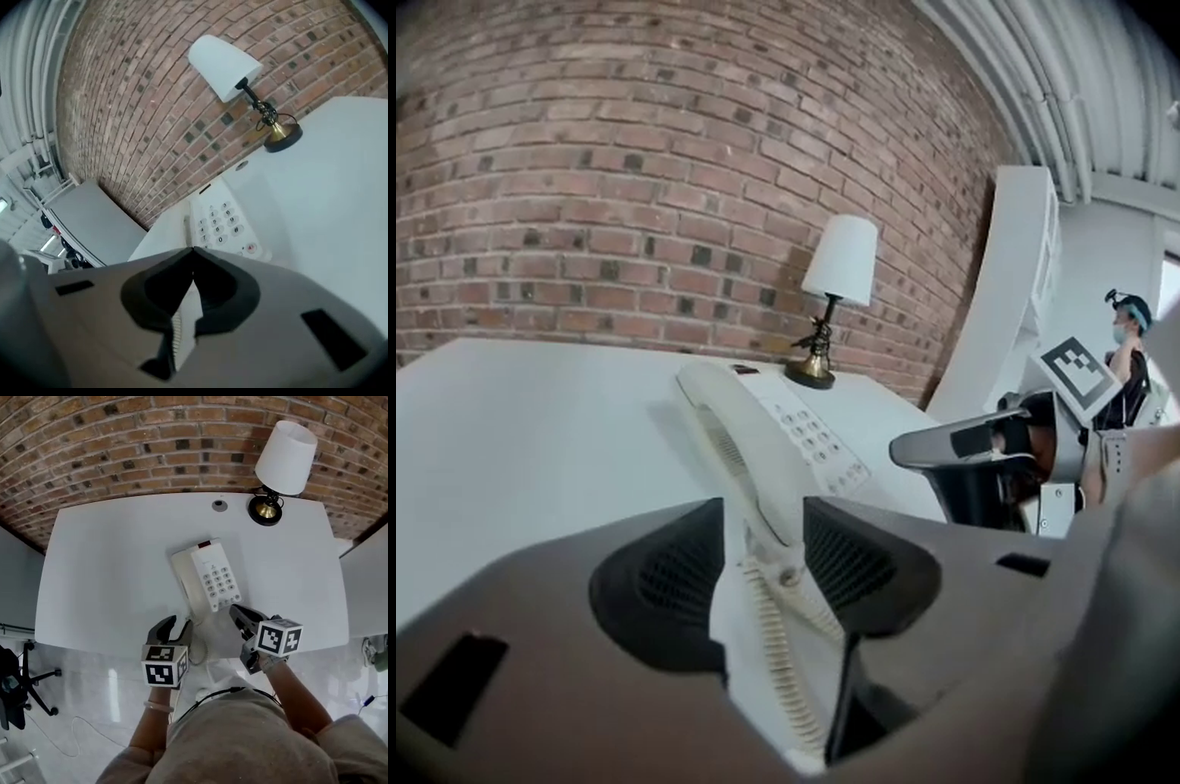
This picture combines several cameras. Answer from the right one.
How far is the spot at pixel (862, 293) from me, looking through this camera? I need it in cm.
approximately 44.3 cm
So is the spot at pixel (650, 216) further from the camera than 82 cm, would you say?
no
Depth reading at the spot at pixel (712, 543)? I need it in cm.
approximately 8.3 cm
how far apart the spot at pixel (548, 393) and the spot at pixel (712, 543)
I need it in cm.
approximately 34.1 cm
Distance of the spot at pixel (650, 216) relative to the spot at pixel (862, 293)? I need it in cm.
approximately 45.7 cm
